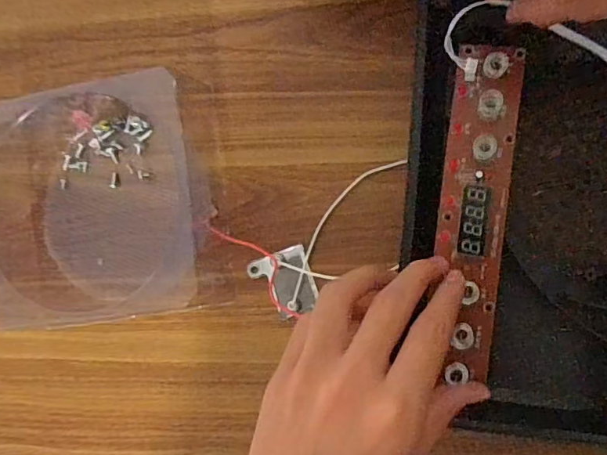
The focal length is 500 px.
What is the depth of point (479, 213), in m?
0.28
